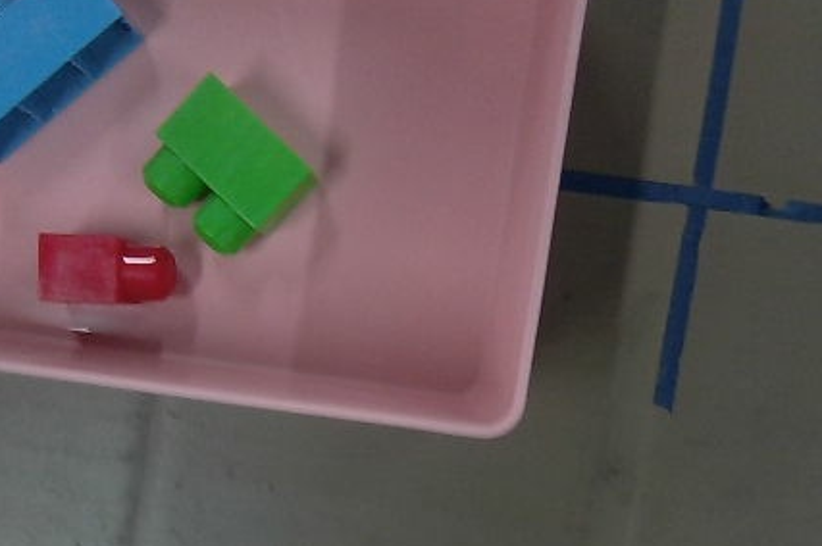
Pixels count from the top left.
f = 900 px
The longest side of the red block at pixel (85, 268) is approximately six centimetres.
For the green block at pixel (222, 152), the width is seven centimetres.
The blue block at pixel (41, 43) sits forty centimetres from the camera.
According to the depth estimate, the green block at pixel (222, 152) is forty centimetres from the camera.
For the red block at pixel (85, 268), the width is three centimetres.
